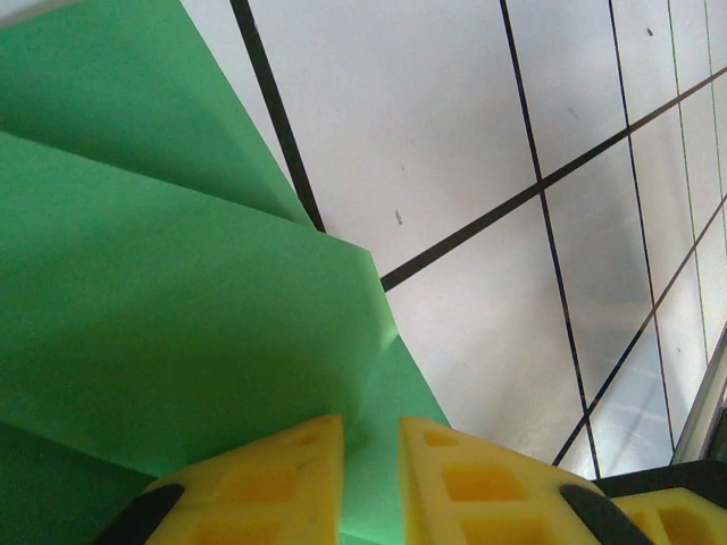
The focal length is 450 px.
Between the point at (x=416, y=61) and the point at (x=300, y=359), the nearer to the camera turns out to be the point at (x=300, y=359).
From the lens, the point at (x=411, y=115) is about 117 millimeters away.
The point at (x=115, y=216) lies at roughly 62 millimeters from the camera.
The point at (x=373, y=300) lies at roughly 93 millimeters from the camera.
The depth of the point at (x=487, y=75) is 140 millimeters.
Measured from the camera, the point at (x=493, y=118) is 142 millimeters away.
